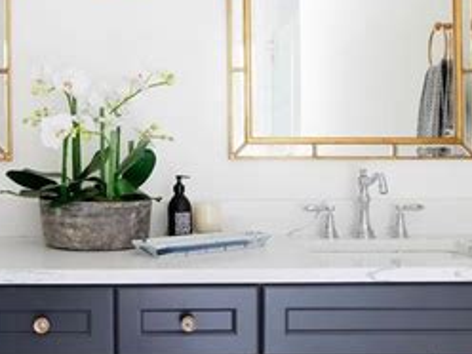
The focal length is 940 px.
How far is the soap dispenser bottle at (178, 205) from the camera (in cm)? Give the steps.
Opposite edges: (180, 175), (180, 236)
Physical span ≈ 15.9 cm
Span in the image = 236 − 175 = 61 px
Distance = focal length × physical span / span in the image = 940 × 15.9 / 61 = 245.0 cm
